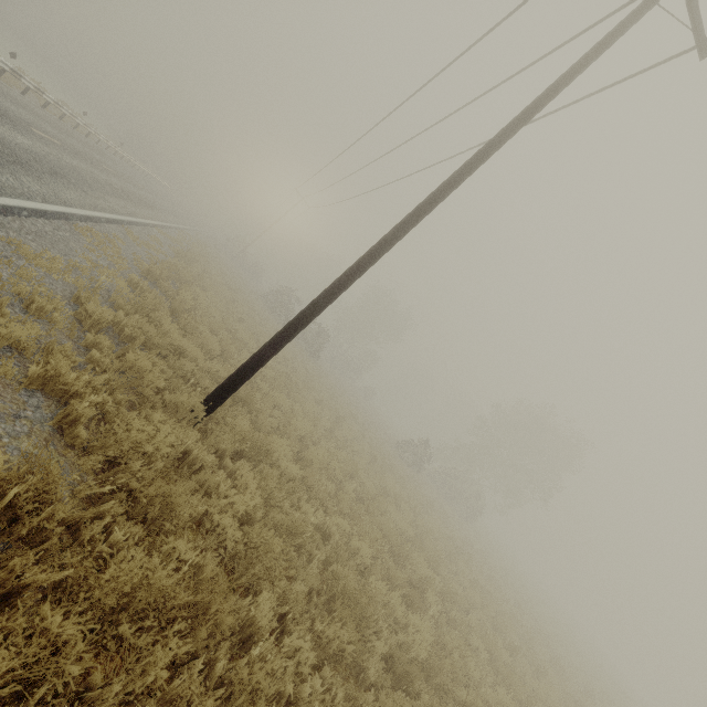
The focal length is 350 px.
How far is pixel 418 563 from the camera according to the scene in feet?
30.9

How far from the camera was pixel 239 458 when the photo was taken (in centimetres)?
695

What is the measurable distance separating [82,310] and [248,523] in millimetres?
4347

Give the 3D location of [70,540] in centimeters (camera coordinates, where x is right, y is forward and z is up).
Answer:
(-250, 312, -165)

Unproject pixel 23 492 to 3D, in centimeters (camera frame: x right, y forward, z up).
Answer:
(-256, 274, -108)

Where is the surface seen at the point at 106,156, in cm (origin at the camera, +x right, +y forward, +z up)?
(-1681, 2406, 1342)

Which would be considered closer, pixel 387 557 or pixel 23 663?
pixel 23 663

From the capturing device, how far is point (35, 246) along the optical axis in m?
6.64

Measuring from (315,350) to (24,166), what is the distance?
23561 millimetres

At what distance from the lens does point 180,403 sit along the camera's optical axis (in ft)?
19.1

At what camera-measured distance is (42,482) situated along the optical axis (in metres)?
2.84

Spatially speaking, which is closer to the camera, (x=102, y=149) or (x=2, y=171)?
(x=2, y=171)

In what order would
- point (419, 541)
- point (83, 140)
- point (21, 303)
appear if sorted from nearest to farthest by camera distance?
point (21, 303) → point (419, 541) → point (83, 140)

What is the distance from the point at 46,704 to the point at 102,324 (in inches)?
198

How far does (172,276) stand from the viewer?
1258 cm

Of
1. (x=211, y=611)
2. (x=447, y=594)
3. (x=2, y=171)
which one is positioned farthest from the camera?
(x=447, y=594)

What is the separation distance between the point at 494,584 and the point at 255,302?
80.7 ft

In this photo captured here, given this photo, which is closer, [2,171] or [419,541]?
[2,171]

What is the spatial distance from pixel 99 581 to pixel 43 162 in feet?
42.1
